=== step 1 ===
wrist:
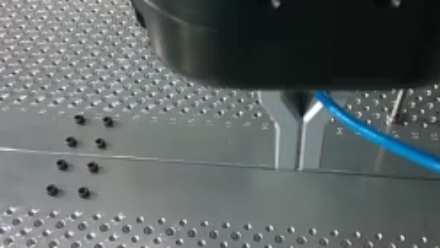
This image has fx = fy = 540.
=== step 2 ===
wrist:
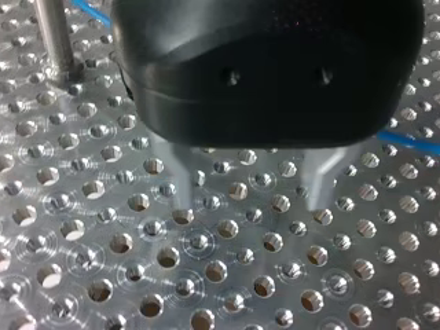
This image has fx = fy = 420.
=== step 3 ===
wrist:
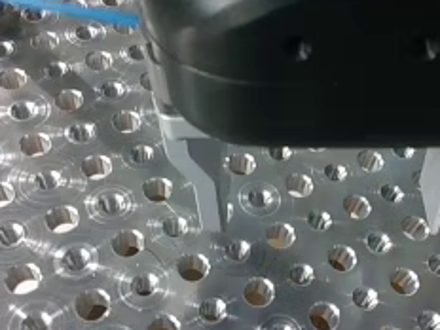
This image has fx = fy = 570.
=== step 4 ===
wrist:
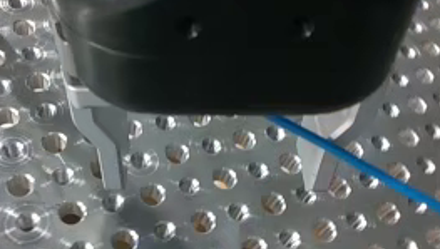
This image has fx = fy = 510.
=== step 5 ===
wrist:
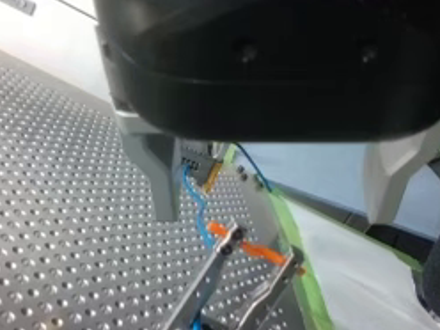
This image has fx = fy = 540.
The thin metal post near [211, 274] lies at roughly 0.191 m from the camera.
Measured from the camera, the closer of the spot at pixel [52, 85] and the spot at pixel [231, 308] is the spot at pixel [231, 308].
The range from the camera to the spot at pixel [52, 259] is 0.403 m.
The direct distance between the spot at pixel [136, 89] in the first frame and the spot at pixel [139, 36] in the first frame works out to 0.092 m.
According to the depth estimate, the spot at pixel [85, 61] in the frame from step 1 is 0.650 m from the camera.
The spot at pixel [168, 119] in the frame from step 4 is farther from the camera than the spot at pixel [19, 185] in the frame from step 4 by 0.029 m.
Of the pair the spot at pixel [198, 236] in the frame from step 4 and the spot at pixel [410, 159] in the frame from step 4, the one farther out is the spot at pixel [410, 159] in the frame from step 4.
